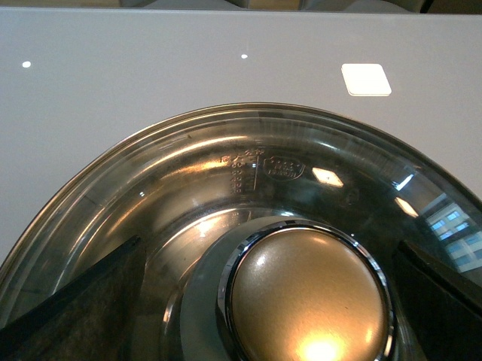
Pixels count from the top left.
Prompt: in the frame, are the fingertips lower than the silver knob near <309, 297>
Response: no

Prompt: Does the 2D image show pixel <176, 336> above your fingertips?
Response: no

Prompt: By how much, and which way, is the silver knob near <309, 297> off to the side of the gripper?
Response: 0.8 centimetres right

